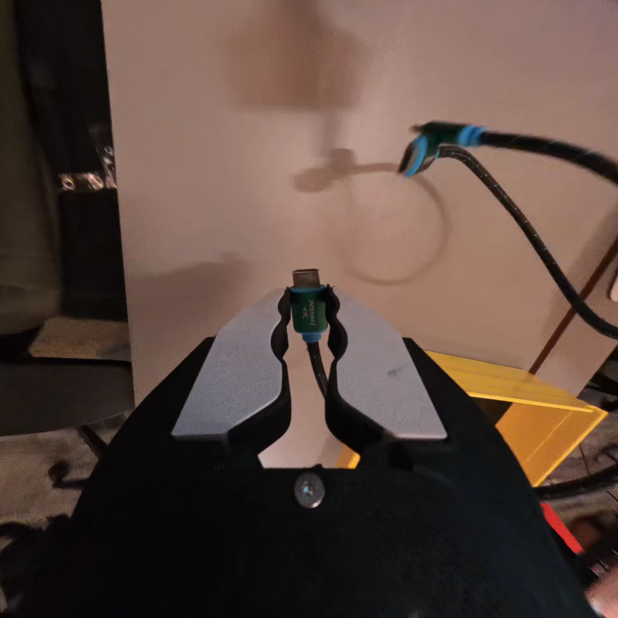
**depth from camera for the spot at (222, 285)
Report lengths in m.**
Roughly 0.254 m.

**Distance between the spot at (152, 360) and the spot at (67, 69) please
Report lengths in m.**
Close to 0.238 m.

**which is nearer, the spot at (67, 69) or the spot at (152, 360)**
Looks like the spot at (67, 69).

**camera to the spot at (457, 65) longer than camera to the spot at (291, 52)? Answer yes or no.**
Yes.

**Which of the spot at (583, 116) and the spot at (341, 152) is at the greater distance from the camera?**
I'd go with the spot at (583, 116).

